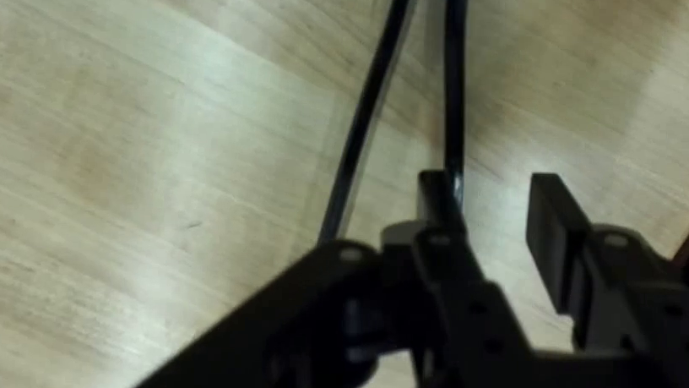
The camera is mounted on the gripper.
**Depth reading at the surface at 292,190? In m, please. Roughly is fine. Return JSON.**
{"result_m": 0.23}

**I wonder if the spot at 454,84 is further away from the camera than the surface at 306,275. Return JSON.**
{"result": true}

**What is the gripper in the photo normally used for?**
Grasping and holding objects

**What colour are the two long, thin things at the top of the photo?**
They are black.

**What's the distance from my viewpoint to the surface at 102,163? In m, please. Roughly is fine. Return JSON.**
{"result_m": 0.24}

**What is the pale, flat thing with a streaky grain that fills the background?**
It is a surface that looks like wood.

